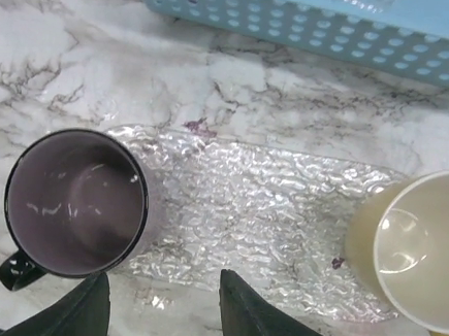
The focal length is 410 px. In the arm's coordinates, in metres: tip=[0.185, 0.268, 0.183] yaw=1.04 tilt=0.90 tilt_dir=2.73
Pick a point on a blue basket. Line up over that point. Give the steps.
Blue basket: at (441, 35)
Where the gripper would land: (207, 258)
Gap right in the image: about 0.139 m
Gap up in the image: about 0.125 m
Image right, in the arm's axes = (cos(yaw), sin(yaw)) = (cos(1.04), sin(1.04)) = (0.506, 0.862)
Image up, in the arm's axes = (-sin(yaw), cos(yaw)) = (-0.862, 0.506)
Move = gap right * image right + gap up * image up = 0.139 * (0.506, 0.862) + 0.125 * (-0.862, 0.506) = (-0.037, 0.183) m
Target = tip + move = (0.185, 0.268) + (-0.037, 0.183) = (0.148, 0.451) m
Distance to move = sqrt((-0.037)^2 + 0.183^2) = 0.187 m
Lined up already (within 0.02 m)? 0.187 >= 0.02, so no
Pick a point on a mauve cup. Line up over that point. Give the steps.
Mauve cup: at (81, 199)
Where the gripper would land: (207, 258)
Gap right in the image: about -0.097 m
Gap up in the image: about 0.049 m
Image right, in the arm's axes = (cos(yaw), sin(yaw)) = (cos(1.04), sin(1.04)) = (0.506, 0.862)
Image up, in the arm's axes = (-sin(yaw), cos(yaw)) = (-0.862, 0.506)
Move = gap right * image right + gap up * image up = -0.097 * (0.506, 0.862) + 0.049 * (-0.862, 0.506) = (-0.091, -0.059) m
Target = tip + move = (0.185, 0.268) + (-0.091, -0.059) = (0.094, 0.209) m
Distance to move = sqrt((-0.091)^2 + (-0.059)^2) = 0.108 m
Lined up already (within 0.02 m)? 0.108 >= 0.02, so no
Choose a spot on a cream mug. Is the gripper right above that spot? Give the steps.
Cream mug: at (425, 246)
Where the gripper would land: (207, 258)
Gap right in the image: about 0.160 m
Gap up in the image: about 0.007 m
Image right, in the arm's axes = (cos(yaw), sin(yaw)) = (cos(1.04), sin(1.04)) = (0.506, 0.862)
Image up, in the arm's axes = (-sin(yaw), cos(yaw)) = (-0.862, 0.506)
Move = gap right * image right + gap up * image up = 0.160 * (0.506, 0.862) + 0.007 * (-0.862, 0.506) = (0.075, 0.141) m
Target = tip + move = (0.185, 0.268) + (0.075, 0.141) = (0.260, 0.409) m
Distance to move = sqrt(0.075^2 + 0.141^2) = 0.160 m
Lined up (within 0.02 m)? 0.160 >= 0.02, so no
